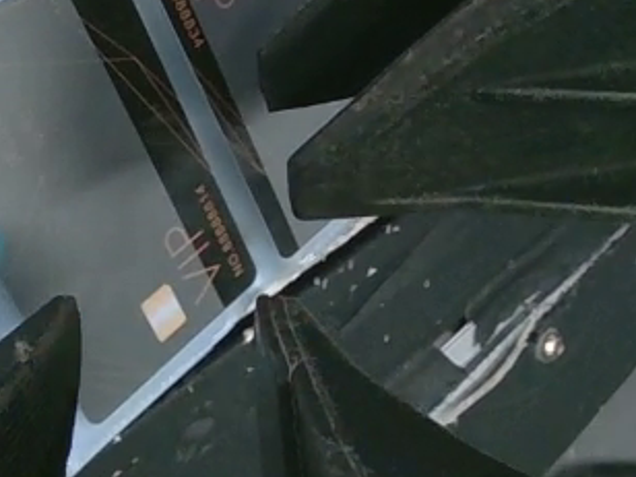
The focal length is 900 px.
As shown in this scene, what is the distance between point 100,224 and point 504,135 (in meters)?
0.082

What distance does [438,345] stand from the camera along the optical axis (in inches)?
11.19

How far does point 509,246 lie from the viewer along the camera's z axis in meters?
0.303

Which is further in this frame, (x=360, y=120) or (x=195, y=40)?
(x=195, y=40)

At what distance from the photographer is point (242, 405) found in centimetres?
23.1

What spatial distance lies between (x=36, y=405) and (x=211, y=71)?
108mm

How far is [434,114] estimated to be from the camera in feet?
0.484

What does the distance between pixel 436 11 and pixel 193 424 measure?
0.373 ft

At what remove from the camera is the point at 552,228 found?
1.049 feet

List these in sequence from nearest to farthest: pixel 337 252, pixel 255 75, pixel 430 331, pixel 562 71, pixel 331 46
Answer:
1. pixel 562 71
2. pixel 331 46
3. pixel 255 75
4. pixel 337 252
5. pixel 430 331

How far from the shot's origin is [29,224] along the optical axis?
169mm

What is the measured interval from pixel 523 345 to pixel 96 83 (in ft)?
0.622

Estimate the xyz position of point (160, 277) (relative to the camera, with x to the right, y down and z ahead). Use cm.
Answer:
(-3.5, 0.8, 19.4)

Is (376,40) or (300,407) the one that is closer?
(300,407)

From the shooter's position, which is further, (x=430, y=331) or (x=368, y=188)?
(x=430, y=331)

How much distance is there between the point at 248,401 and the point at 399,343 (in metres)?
0.058

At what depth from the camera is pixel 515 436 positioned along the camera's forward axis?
31.5 cm

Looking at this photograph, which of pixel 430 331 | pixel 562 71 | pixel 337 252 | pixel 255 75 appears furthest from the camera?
pixel 430 331

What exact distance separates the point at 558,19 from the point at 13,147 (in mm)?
98

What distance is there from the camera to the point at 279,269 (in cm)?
21.8

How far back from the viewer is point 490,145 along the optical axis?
0.153 meters

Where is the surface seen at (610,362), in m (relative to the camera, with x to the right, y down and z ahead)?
(0.109, 0.046, 0.353)

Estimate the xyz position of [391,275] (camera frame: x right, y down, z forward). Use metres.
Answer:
(0.021, 0.011, 0.266)
